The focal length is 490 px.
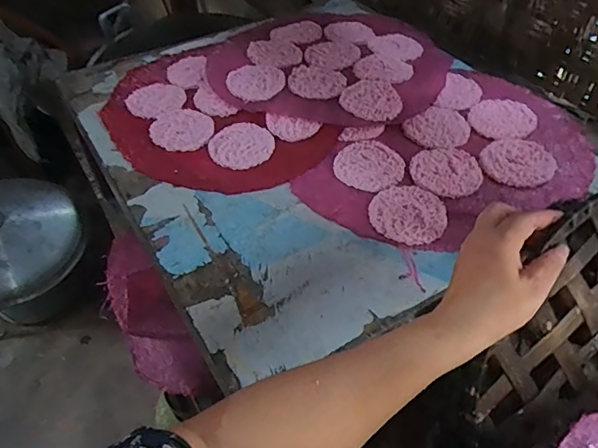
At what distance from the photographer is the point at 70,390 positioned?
1.452m

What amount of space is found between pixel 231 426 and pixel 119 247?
0.561 metres

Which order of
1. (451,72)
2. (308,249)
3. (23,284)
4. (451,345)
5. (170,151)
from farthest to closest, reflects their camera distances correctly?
(23,284)
(451,72)
(170,151)
(308,249)
(451,345)

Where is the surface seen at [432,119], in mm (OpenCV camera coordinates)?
(168, -132, 622)

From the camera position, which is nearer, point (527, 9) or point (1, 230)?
point (527, 9)

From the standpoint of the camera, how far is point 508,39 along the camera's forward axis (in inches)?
34.23

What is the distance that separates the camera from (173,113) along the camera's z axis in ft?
2.112

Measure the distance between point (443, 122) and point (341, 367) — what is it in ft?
1.291

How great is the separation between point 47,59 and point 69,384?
95.8 centimetres

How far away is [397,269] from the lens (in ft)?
1.550

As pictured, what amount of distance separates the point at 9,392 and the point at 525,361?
1494 mm

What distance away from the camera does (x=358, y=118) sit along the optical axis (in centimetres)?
61.7

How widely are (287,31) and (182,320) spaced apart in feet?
1.581

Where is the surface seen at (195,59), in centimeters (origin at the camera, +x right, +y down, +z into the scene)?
(-15.4, -24.4, 72.9)

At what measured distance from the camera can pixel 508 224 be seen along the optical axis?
14.34 inches

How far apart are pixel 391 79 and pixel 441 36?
39.8 centimetres

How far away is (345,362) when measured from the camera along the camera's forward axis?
0.340 metres

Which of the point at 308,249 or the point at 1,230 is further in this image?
the point at 1,230

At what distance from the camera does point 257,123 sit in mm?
627

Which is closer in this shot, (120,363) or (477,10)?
(477,10)

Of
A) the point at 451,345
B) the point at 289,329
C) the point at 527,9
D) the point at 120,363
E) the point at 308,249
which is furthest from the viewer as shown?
the point at 120,363

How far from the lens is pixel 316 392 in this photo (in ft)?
1.062

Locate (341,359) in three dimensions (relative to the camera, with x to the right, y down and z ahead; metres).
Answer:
(0.030, 0.095, 0.344)
